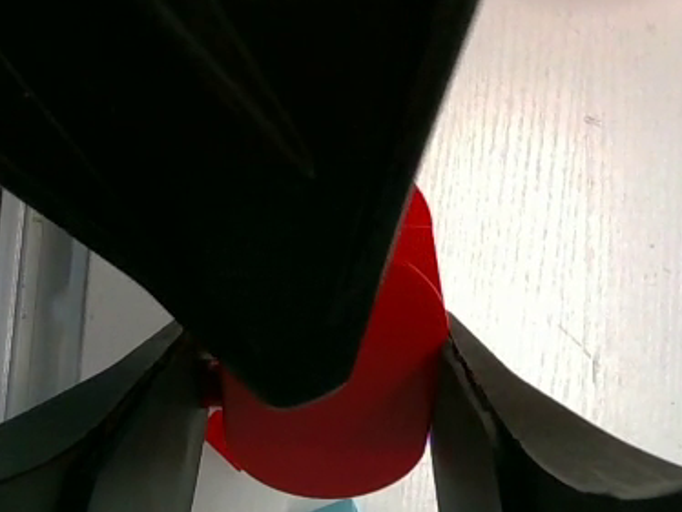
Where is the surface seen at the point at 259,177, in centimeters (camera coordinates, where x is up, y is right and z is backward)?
(0.8, -0.8, -7.4)

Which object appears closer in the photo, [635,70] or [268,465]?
[268,465]

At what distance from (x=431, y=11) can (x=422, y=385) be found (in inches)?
3.10

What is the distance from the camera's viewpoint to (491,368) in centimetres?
11.0

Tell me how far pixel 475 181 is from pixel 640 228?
73 millimetres

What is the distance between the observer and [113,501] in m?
0.087

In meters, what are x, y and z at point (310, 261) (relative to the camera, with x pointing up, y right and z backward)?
(-0.001, -0.003, -0.082)

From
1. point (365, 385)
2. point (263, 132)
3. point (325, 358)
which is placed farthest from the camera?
point (365, 385)

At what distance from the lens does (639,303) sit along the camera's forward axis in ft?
0.969

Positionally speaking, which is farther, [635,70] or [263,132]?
[635,70]

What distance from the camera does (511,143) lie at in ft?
0.976

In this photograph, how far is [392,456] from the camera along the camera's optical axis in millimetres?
136

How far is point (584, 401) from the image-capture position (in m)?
0.293

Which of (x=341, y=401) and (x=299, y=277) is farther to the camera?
(x=341, y=401)

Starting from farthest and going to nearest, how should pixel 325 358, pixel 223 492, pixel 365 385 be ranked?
pixel 223 492 → pixel 365 385 → pixel 325 358

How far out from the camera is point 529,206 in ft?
0.972

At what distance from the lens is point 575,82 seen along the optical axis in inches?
11.77

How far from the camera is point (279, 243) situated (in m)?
0.080

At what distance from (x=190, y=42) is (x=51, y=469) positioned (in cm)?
4.3

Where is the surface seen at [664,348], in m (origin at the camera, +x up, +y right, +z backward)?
(-0.039, 0.135, -0.295)

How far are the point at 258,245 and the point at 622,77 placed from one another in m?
0.265

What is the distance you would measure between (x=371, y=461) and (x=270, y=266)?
0.220ft

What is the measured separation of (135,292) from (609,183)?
0.662ft
